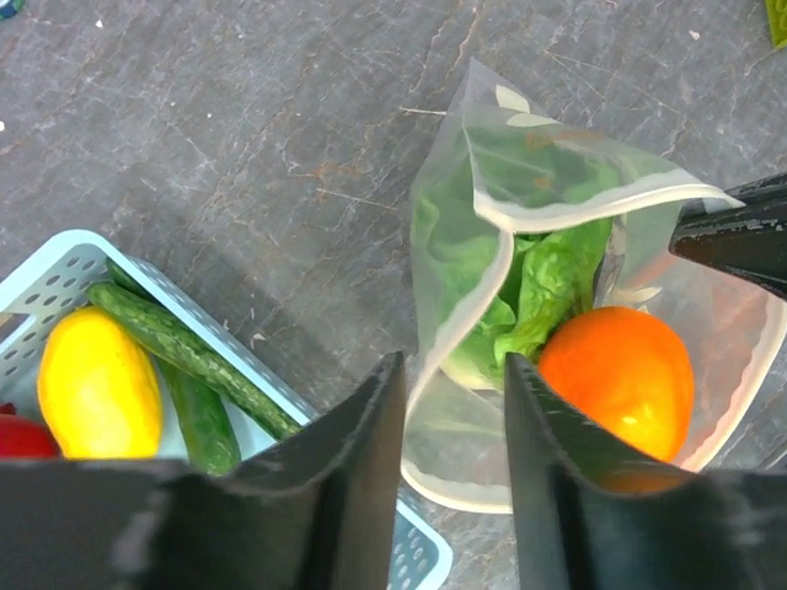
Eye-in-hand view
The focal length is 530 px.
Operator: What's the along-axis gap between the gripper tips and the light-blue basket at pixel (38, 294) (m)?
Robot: 0.111 meters
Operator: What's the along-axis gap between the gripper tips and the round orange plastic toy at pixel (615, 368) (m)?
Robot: 0.035 meters
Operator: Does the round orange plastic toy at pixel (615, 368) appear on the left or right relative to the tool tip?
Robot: right
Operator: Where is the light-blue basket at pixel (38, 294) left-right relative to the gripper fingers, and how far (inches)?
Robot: 9.3 inches to the left
